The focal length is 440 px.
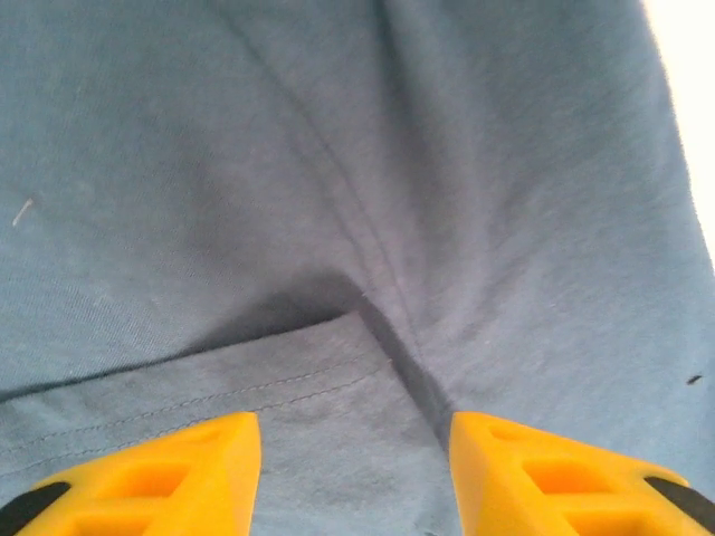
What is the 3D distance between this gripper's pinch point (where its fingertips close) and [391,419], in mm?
72

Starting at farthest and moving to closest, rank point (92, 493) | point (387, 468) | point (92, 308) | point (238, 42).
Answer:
point (387, 468) > point (92, 308) > point (238, 42) > point (92, 493)

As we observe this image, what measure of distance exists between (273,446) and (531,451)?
107 mm

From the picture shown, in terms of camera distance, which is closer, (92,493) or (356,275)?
(92,493)

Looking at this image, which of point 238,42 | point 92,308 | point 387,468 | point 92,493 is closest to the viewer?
point 92,493

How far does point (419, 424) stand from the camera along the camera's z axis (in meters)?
0.165

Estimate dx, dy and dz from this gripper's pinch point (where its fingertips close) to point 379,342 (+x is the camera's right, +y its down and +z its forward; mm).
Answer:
(8, -11, 52)

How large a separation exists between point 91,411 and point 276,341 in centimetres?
6.1

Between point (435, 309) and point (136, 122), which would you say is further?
point (435, 309)

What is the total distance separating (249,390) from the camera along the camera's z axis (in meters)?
0.143

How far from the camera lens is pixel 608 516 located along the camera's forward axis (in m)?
0.058

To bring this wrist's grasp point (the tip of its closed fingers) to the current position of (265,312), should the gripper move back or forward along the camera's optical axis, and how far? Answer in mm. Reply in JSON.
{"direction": "forward", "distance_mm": 39}

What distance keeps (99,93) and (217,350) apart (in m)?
0.076

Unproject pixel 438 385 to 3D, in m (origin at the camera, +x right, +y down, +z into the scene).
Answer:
(0.032, 0.042, 0.158)

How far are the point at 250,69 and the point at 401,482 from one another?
0.522ft

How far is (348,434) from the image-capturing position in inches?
6.29

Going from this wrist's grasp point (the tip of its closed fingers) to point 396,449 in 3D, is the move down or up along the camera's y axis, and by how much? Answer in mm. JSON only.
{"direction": "down", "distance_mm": 34}

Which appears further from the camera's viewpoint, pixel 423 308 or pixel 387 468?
pixel 387 468

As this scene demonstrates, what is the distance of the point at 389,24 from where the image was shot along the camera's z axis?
0.344 feet

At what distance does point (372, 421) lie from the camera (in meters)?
0.159

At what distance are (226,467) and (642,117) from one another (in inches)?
5.66

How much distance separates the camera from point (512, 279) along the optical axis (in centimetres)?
14.4

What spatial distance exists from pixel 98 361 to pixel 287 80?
9.6 centimetres

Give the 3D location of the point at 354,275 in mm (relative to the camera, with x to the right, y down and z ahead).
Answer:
(1, 2, 132)

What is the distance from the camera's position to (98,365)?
0.423 feet

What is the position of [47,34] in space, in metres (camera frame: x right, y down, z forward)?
(-0.065, -0.050, 0.093)

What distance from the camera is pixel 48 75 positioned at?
96mm
